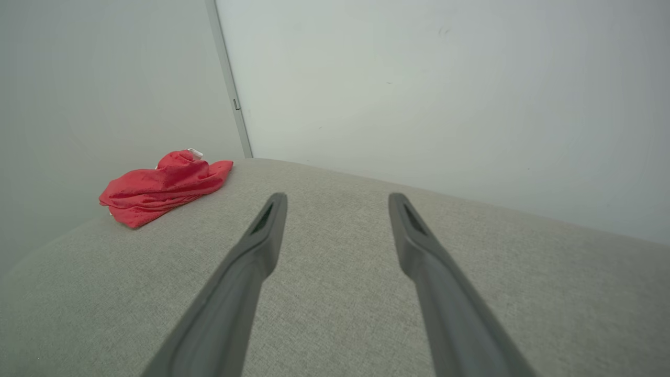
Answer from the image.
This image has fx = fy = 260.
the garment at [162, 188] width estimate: 0.073 m
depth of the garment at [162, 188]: 0.401 m
